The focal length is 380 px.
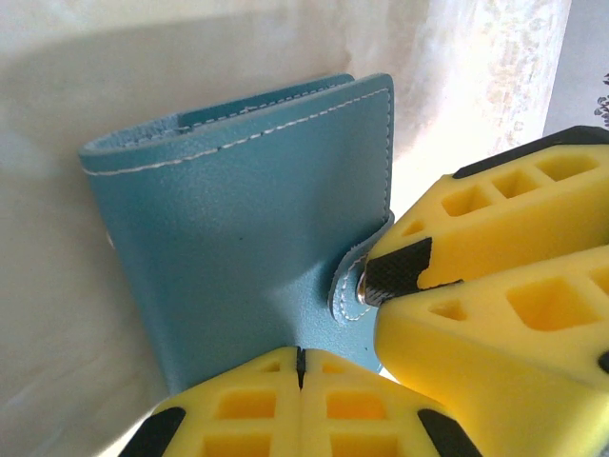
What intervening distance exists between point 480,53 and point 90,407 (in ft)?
0.735

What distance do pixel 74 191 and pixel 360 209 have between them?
0.062 meters

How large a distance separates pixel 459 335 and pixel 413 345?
1.0cm

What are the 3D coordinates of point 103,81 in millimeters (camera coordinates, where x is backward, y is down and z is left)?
(-62, -25, 33)

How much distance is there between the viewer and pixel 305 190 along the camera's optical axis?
0.077 m

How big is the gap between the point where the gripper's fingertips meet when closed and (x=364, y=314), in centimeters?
2.6

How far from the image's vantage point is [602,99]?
42.1 cm

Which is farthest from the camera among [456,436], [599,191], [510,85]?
[510,85]

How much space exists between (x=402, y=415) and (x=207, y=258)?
0.041 metres

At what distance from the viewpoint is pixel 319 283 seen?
3.53 inches

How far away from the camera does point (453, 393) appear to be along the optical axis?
65 millimetres

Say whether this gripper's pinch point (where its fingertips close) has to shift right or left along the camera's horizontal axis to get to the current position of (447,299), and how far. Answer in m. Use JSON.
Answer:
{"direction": "right", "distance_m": 0.026}

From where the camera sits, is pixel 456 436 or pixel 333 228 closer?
pixel 456 436

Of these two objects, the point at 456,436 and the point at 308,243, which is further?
the point at 308,243

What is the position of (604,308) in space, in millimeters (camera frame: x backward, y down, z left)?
(-56, 12, -46)

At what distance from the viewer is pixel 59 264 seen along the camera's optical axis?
6.4 cm

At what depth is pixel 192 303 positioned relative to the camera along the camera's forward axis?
0.217 feet

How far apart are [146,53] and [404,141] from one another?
113 millimetres

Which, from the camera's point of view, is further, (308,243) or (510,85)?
(510,85)

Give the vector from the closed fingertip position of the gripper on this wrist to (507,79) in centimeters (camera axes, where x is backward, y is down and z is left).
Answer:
(-15.4, -13.6, -13.9)

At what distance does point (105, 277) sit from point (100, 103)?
3.2 cm

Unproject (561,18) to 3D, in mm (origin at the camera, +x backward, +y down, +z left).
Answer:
(-333, -192, -237)

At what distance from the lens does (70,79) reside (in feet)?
0.191

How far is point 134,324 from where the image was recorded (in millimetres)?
78

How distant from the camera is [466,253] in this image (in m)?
0.086

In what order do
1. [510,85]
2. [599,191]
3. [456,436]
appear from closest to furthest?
1. [456,436]
2. [599,191]
3. [510,85]

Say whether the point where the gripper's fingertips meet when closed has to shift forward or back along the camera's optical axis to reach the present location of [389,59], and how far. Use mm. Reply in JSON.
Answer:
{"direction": "forward", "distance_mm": 35}
